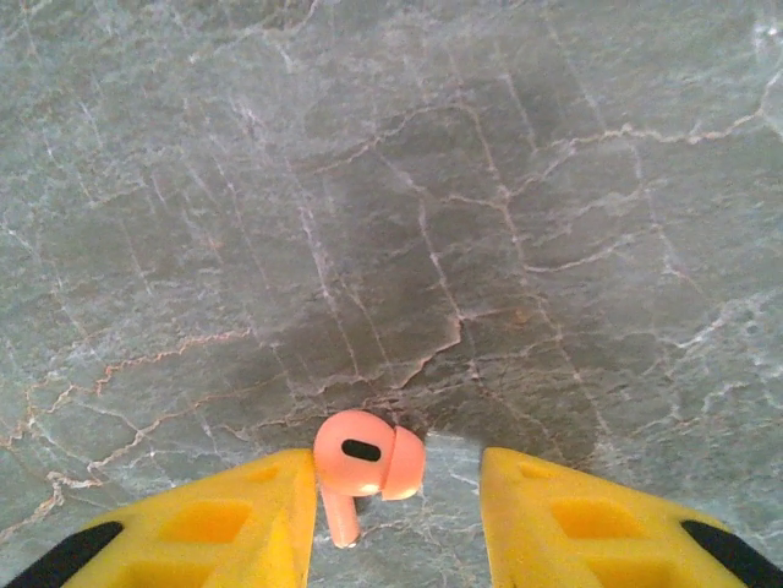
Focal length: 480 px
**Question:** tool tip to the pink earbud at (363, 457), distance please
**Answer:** About 7 mm.

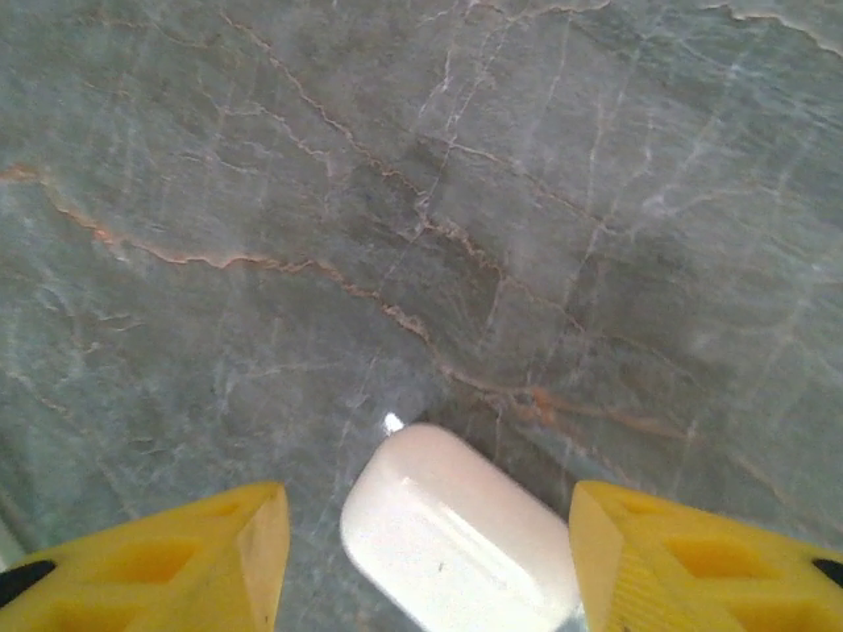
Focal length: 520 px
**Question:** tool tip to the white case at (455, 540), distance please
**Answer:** About 34 mm.

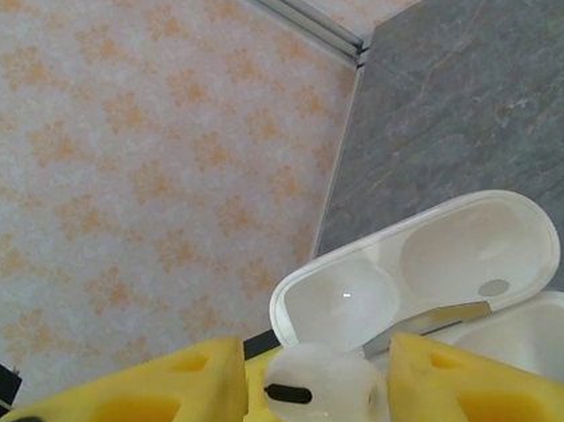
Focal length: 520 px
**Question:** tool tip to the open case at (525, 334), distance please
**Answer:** About 37 mm.

